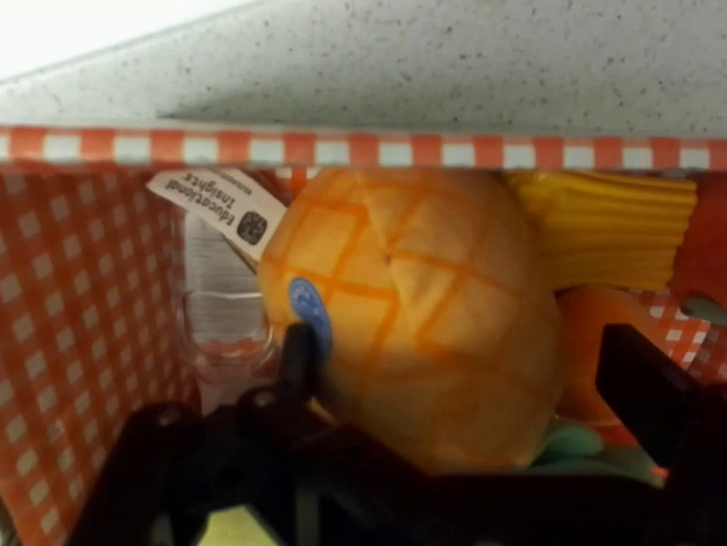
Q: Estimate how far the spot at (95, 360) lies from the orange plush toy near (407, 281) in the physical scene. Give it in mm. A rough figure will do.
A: The distance is about 96mm.
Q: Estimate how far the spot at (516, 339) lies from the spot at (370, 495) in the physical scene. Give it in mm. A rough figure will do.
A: The distance is about 73mm.
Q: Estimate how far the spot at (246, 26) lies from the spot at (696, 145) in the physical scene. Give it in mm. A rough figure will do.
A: The distance is about 129mm.
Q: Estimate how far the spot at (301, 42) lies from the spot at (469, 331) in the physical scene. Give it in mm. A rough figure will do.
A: The distance is about 104mm.
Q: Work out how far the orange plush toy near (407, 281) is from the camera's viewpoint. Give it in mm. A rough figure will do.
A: The depth is 135mm.
